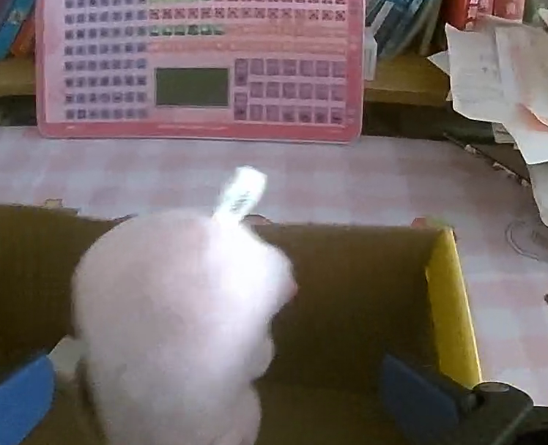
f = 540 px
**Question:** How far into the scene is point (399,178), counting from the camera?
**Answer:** about 471 millimeters

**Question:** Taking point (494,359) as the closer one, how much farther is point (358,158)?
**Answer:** about 176 millimeters

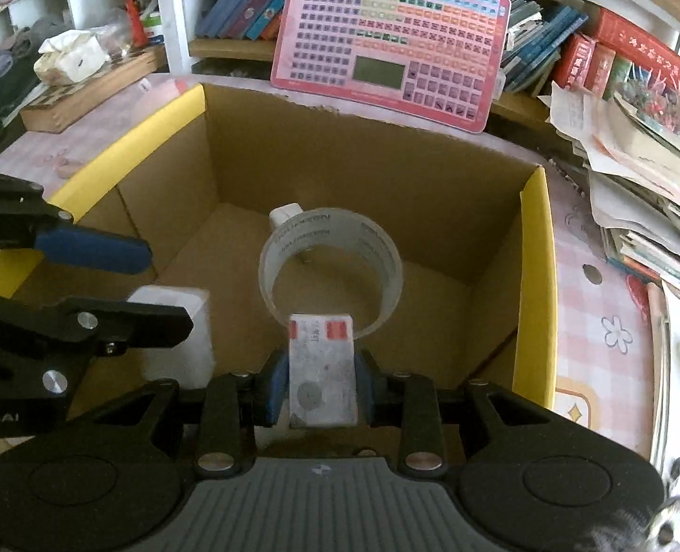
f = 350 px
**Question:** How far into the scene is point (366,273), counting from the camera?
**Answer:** about 271 millimeters

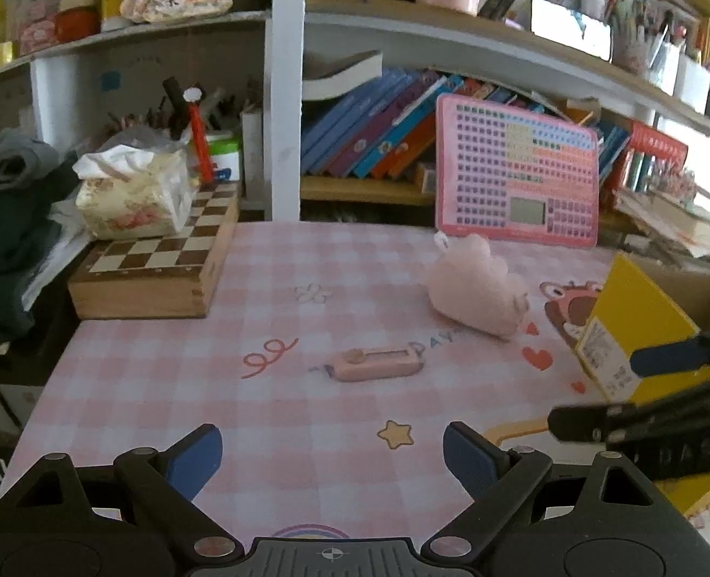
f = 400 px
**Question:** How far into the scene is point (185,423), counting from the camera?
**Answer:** about 266 millimeters

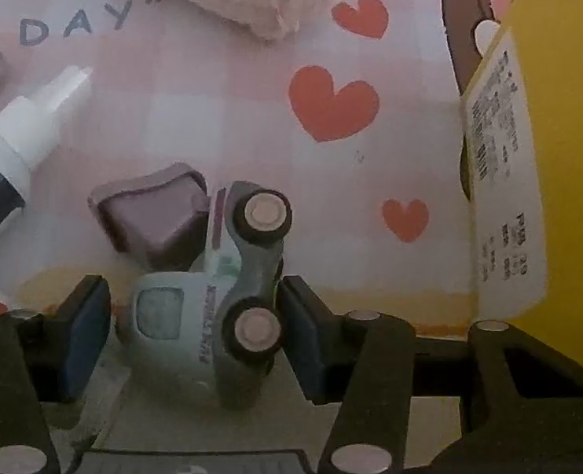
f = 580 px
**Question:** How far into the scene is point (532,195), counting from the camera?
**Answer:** about 158 millimeters

